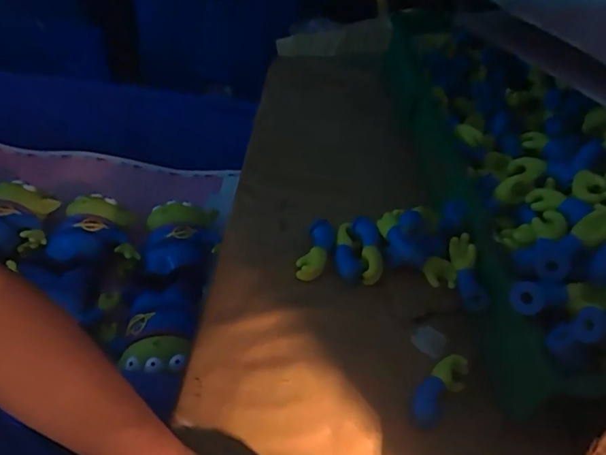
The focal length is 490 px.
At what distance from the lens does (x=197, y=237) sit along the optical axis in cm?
67.4

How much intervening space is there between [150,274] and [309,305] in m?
0.30

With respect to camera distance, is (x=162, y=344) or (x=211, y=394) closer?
(x=211, y=394)

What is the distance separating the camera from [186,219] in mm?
700

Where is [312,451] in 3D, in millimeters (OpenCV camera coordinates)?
(7, 158, 345)

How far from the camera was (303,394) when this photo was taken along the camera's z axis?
37.4 centimetres

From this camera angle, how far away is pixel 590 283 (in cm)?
33.2

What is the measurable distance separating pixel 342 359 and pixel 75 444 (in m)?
0.20

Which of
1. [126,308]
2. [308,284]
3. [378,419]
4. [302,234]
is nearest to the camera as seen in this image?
[378,419]

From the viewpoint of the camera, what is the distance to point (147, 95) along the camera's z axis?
0.90 meters

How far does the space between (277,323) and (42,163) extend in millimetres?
714

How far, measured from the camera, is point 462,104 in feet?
1.99

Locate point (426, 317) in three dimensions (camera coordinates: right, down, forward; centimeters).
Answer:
(10.9, 7.9, 42.8)

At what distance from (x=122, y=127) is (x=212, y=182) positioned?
0.22m

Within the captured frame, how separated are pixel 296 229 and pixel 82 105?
0.66m

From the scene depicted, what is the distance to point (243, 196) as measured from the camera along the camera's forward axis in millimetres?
549

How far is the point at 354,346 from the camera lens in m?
0.41

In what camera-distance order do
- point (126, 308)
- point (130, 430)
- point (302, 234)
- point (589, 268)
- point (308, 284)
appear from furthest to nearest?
point (126, 308) → point (302, 234) → point (308, 284) → point (589, 268) → point (130, 430)

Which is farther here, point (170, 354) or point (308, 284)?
point (170, 354)

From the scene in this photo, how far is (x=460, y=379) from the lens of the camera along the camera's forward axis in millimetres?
388

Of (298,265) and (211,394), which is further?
(298,265)

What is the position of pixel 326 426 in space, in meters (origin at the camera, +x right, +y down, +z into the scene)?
(0.017, 0.146, 0.357)

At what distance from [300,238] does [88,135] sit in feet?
2.04
